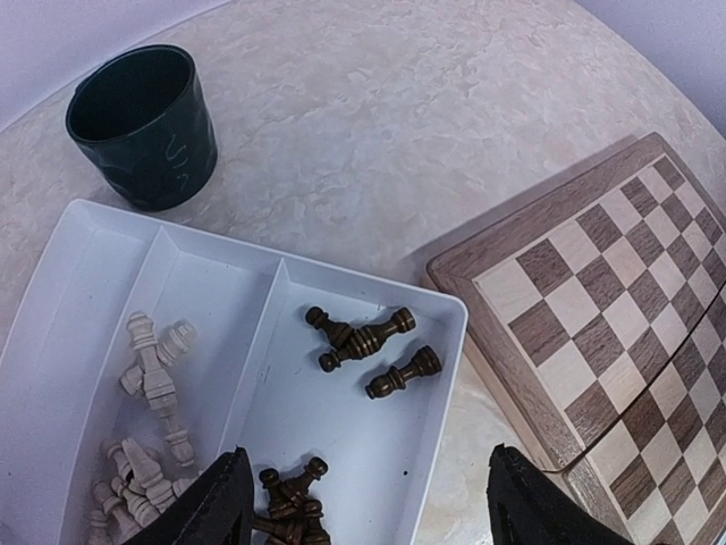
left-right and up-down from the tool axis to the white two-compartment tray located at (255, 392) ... 62mm left; 69mm down.
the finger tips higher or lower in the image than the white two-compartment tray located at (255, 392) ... Lower.
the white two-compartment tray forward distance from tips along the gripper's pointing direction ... 102mm.
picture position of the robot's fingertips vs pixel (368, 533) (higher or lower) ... Higher.
